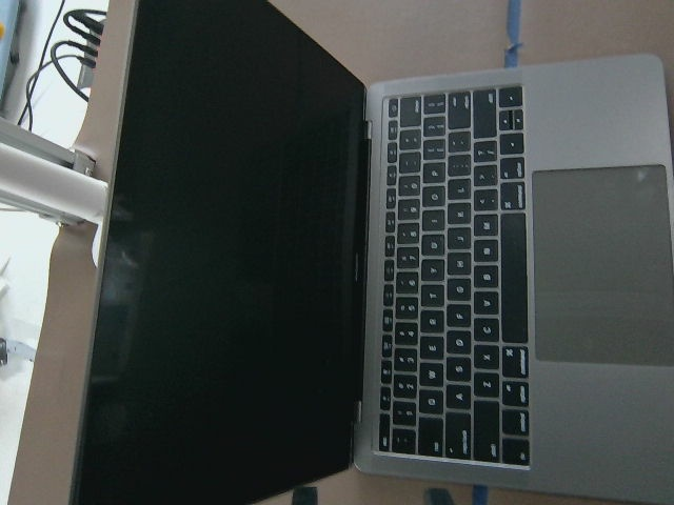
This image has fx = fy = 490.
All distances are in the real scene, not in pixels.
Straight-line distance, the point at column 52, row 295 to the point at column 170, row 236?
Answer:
The distance is about 308mm.
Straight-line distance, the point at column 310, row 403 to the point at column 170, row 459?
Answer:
The distance is about 111mm.
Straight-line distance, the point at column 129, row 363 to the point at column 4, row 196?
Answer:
The distance is about 227mm.
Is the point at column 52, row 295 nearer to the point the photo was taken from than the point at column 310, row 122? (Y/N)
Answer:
N
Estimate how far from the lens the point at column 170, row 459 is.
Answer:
221mm, roughly.
